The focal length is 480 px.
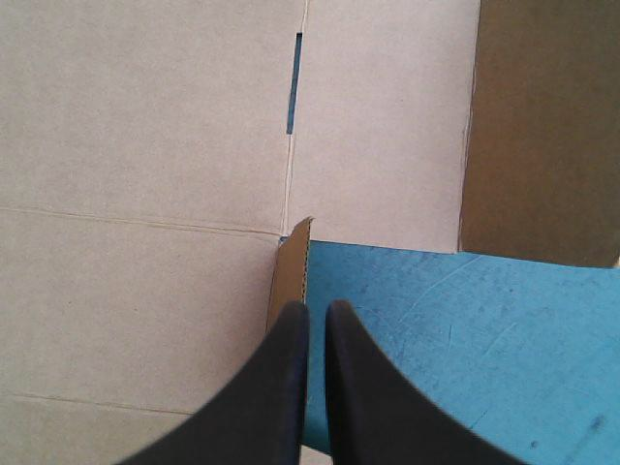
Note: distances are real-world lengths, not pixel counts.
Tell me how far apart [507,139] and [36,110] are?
26.5 centimetres

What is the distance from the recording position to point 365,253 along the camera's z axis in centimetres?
27.9

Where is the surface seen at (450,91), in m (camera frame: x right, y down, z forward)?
(0.084, -0.070, 0.284)

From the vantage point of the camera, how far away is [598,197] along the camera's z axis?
0.623 feet

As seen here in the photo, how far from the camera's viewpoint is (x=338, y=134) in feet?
0.926

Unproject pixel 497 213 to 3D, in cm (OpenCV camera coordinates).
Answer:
(9.9, 0.2, 25.2)

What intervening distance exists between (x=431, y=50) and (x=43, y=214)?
9.67 inches

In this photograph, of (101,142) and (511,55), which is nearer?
(511,55)

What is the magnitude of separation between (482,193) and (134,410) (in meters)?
0.230

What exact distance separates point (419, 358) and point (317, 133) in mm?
144

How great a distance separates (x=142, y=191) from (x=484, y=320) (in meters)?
0.211

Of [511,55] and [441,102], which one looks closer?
[511,55]

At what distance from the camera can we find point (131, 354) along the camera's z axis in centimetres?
27.3

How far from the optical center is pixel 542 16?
0.765ft

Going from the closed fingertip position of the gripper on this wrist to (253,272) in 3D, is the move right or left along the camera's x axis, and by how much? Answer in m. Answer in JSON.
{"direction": "left", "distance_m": 0.034}

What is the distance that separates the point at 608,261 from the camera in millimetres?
183

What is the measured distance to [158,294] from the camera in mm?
276

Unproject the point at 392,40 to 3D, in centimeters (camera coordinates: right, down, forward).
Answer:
(5.0, -10.1, 28.5)

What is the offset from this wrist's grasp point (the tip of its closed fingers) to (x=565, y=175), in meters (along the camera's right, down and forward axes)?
(0.109, -0.047, 0.085)

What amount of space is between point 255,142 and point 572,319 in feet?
0.686

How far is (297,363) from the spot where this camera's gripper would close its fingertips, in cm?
3.4

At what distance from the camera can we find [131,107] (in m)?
0.283

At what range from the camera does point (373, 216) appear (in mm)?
280

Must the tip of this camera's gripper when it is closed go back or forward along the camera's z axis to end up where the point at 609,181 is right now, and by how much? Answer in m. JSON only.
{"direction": "forward", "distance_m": 0.063}
